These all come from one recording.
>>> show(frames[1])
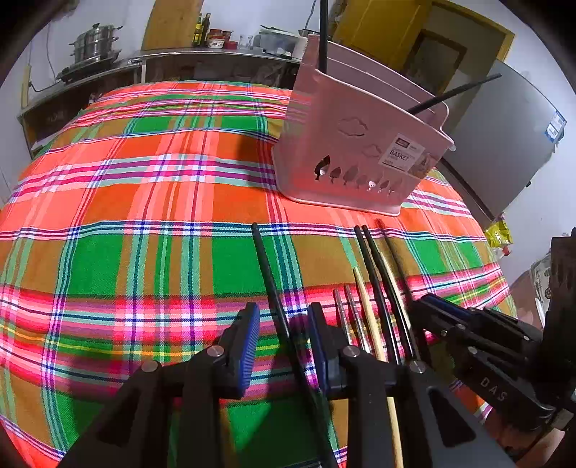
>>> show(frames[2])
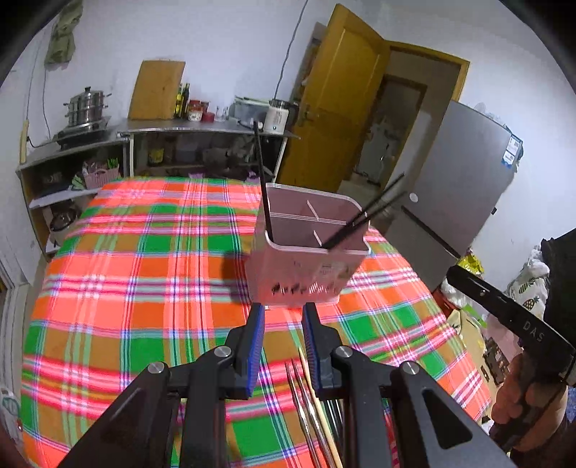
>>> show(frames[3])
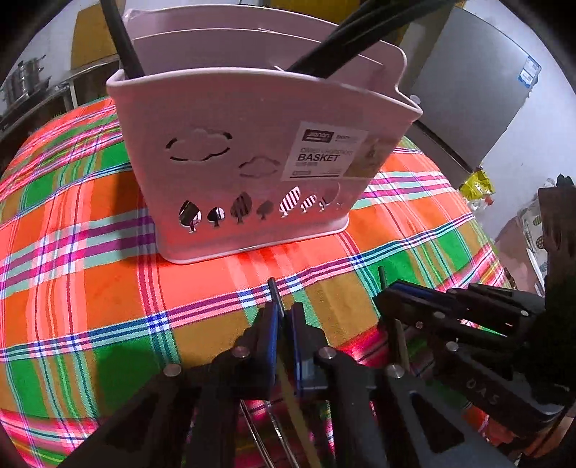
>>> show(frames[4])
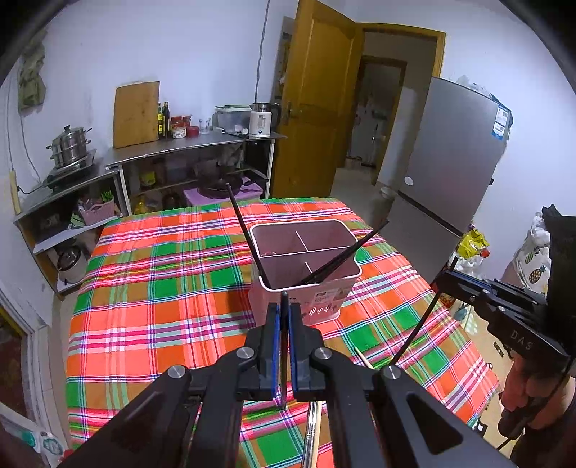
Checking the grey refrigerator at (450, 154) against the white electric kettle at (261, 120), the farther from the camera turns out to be the white electric kettle.
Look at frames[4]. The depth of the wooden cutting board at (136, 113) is 98.3 cm.
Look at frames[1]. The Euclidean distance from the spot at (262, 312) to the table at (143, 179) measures 14.4 cm.
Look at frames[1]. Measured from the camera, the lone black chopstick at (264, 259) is 14.6 cm away.
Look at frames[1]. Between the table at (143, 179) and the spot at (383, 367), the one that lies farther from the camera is the table at (143, 179).
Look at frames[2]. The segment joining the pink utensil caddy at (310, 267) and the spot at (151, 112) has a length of 152.8 cm.
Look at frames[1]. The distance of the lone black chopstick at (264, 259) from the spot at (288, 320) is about 4.3 cm.
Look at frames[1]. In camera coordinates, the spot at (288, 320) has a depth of 12.9 cm.
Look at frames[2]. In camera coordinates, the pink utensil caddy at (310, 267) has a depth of 27.2 cm.
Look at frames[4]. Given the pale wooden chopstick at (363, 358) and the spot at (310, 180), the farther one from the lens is the spot at (310, 180).
